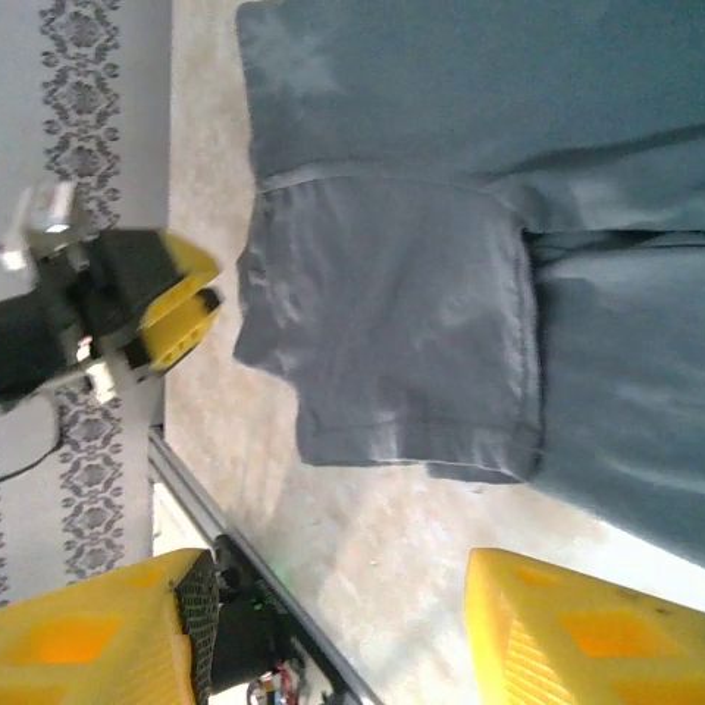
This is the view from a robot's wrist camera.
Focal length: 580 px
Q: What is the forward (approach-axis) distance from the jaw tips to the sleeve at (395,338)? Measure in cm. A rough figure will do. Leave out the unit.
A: 22
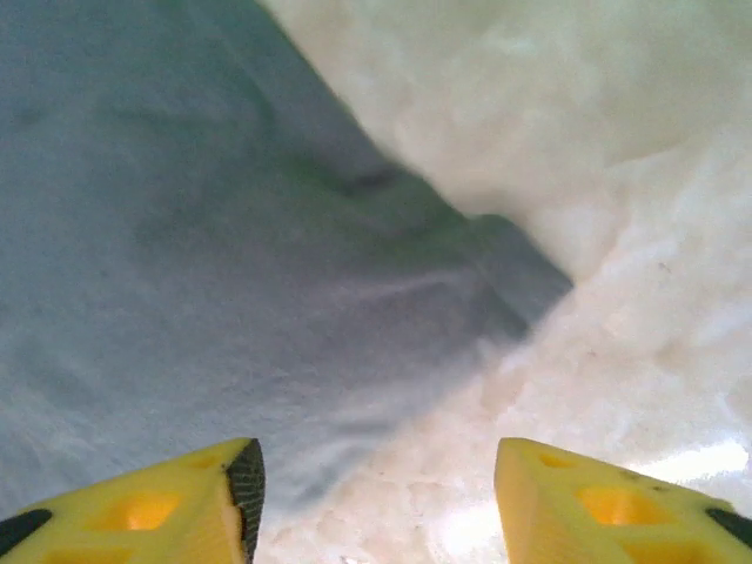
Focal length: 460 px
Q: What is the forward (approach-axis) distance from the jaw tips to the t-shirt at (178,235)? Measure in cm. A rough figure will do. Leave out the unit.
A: 16
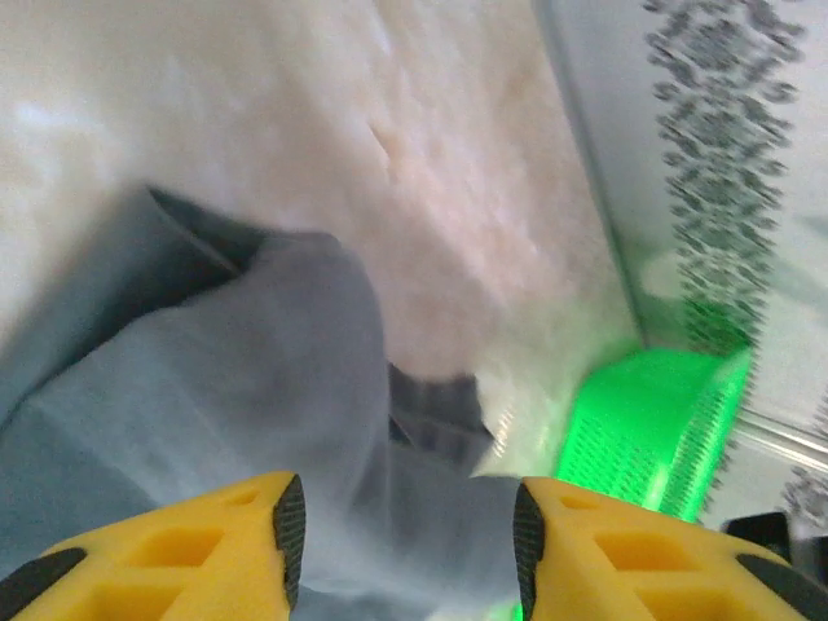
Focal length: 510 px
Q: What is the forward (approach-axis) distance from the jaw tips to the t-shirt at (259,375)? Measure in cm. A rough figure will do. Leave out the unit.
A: 7
